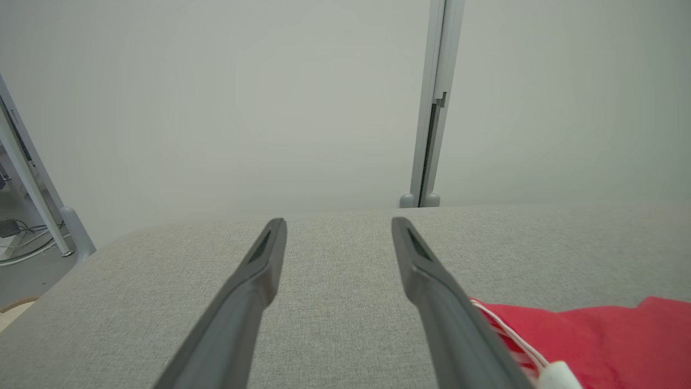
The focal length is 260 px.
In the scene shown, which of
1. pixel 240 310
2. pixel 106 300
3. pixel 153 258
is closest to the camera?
pixel 240 310

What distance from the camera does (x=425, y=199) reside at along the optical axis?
767mm

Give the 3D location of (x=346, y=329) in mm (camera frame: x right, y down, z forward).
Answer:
(0, 102, 217)

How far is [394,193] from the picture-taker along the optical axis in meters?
0.753

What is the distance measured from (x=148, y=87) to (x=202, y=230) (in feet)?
1.440

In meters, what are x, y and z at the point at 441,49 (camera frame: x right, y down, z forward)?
(0.215, -0.352, 0.589)

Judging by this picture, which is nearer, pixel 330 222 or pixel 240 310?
pixel 240 310

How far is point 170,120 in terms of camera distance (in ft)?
2.055

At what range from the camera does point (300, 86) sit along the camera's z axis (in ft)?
1.994

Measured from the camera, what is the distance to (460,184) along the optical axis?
0.744 m

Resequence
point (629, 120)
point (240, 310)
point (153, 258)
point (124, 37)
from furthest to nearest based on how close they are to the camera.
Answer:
point (629, 120)
point (124, 37)
point (153, 258)
point (240, 310)

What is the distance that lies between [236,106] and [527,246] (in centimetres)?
63.3

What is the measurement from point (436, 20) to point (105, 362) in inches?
29.28

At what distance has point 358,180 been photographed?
2.388ft

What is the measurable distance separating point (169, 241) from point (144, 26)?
1.613ft

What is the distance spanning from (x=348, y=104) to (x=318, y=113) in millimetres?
75

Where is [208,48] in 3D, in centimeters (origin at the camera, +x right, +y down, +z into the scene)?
(-29.7, -34.1, 56.0)

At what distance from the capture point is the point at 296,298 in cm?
24.9

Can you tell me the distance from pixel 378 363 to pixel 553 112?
0.768 m

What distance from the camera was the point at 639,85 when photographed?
2.040 feet

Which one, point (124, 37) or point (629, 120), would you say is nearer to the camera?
point (124, 37)

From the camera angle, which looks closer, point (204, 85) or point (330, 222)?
point (330, 222)

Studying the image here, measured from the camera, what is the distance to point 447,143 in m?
0.687
